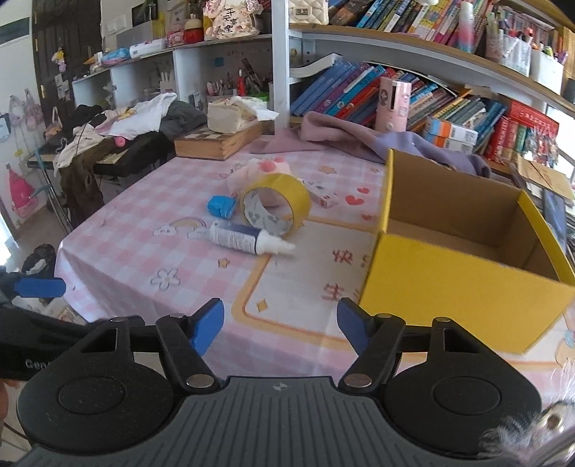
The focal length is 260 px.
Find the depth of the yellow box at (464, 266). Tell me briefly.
Roughly 18.2 cm from the viewpoint.
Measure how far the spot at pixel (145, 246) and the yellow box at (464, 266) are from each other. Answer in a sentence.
It's about 40.2 cm.
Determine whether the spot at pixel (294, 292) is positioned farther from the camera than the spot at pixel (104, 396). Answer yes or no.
Yes
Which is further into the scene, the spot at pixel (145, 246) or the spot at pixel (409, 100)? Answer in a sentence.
It's the spot at pixel (409, 100).
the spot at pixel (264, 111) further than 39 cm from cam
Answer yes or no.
Yes
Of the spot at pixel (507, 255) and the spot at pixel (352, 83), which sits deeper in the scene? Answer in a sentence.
The spot at pixel (352, 83) lies farther out.
